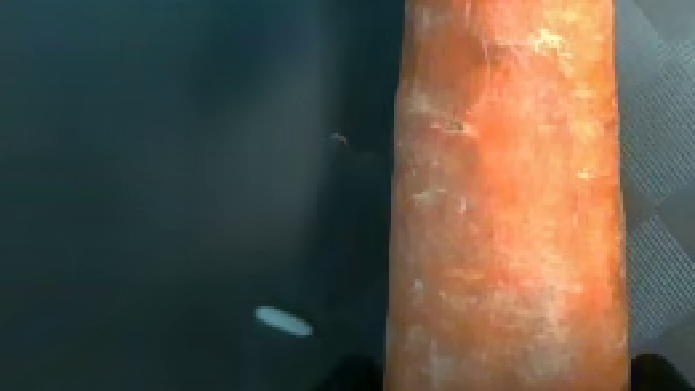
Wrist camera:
(1) From the camera's point of view, is the point at (288, 155) more than 40 mm away?
(a) No (b) Yes
Solution: (b) Yes
(2) Say how far the point at (632, 182) is from the point at (368, 261).
(a) 70 mm (b) 32 mm
Solution: (b) 32 mm
(3) How far is the point at (632, 182) from me, looking through this camera?
(a) 195 mm (b) 94 mm (c) 22 mm (d) 45 mm
Solution: (b) 94 mm
(4) What's the depth of the point at (307, 97) in this frame?
(a) 102 mm (b) 151 mm
Solution: (a) 102 mm
(5) Please estimate how far the point at (288, 155) lies from the point at (280, 150). I need it in millimetres.
Solution: 1 mm
(6) What's the distance to the point at (280, 150) from the camera position?
(a) 176 mm (b) 62 mm (c) 104 mm (d) 37 mm
Solution: (c) 104 mm
